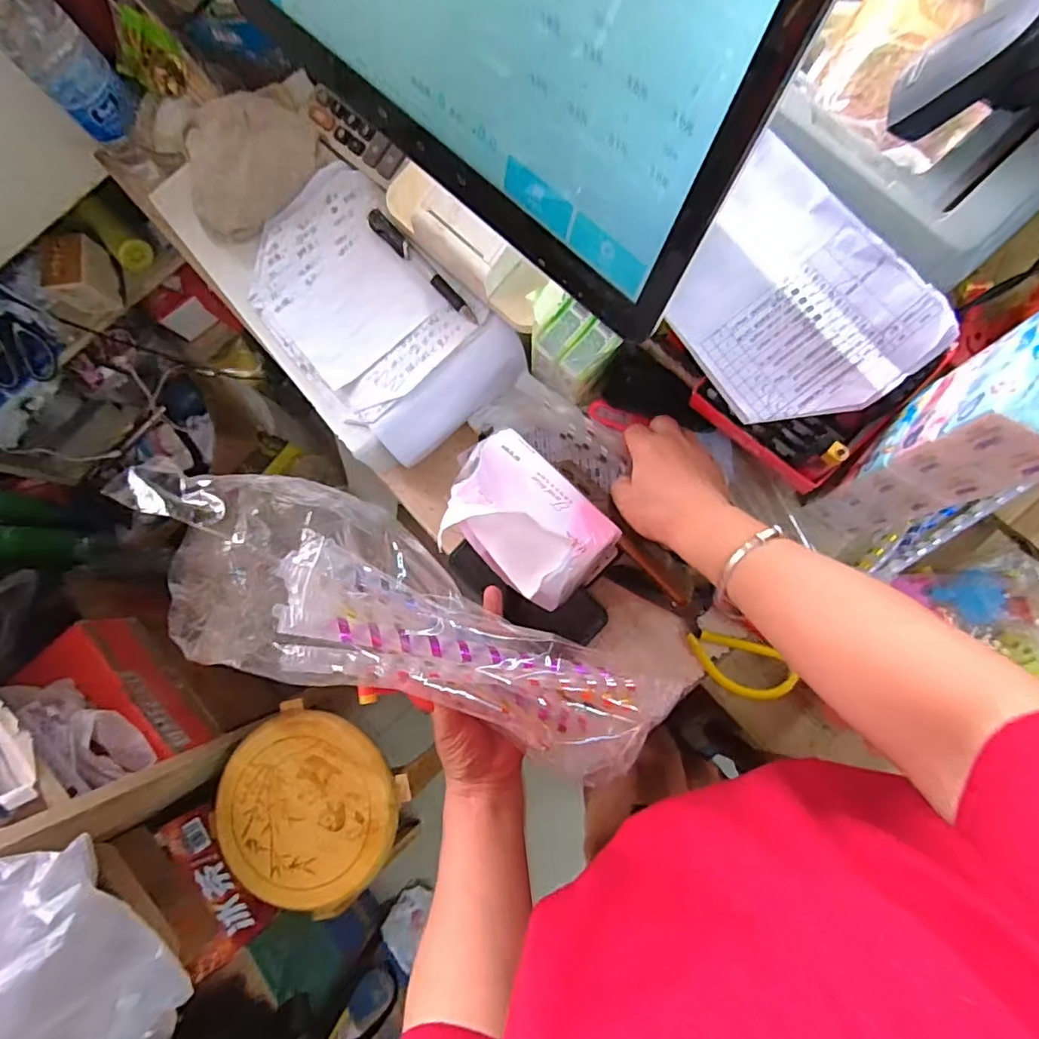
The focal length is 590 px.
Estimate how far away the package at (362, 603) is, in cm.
37.2
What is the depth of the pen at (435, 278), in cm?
50.2
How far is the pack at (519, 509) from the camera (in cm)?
47.1
